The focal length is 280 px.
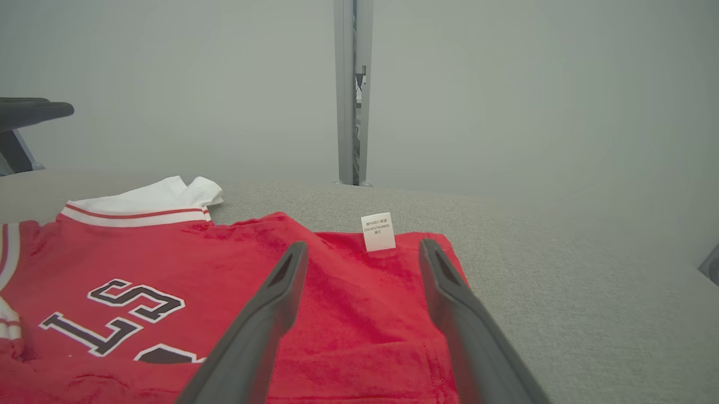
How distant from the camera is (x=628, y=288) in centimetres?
23.3

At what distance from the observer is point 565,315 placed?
8.01 inches

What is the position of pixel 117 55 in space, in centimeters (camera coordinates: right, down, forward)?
(-54.5, -38.0, 59.6)

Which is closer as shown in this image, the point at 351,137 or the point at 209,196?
the point at 209,196

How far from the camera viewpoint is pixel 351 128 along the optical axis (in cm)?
62.5

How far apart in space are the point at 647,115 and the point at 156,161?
1.106m

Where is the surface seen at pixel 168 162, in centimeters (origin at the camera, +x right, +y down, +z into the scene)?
(-50.4, -16.4, 72.1)

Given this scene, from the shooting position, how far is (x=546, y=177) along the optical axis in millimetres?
595

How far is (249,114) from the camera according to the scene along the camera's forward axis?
0.630 meters

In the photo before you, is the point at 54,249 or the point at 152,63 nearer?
the point at 54,249

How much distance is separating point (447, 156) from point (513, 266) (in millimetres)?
420

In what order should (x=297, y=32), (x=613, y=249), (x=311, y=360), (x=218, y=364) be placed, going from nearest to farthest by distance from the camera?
(x=218, y=364) < (x=311, y=360) < (x=613, y=249) < (x=297, y=32)

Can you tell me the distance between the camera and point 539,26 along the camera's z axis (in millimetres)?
468

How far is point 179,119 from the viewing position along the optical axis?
656 mm

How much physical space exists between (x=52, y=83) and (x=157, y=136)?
290 millimetres

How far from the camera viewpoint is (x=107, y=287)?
19.7 centimetres

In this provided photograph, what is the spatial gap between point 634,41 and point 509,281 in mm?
547

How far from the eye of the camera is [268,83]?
592 mm

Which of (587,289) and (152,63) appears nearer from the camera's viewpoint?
(587,289)

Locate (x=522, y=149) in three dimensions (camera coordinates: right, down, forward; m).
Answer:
(0.343, -0.158, 0.576)

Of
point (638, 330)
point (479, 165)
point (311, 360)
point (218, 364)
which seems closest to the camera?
point (218, 364)

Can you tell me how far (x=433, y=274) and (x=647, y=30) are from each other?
0.675 metres

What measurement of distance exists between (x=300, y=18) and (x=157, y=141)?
472 mm
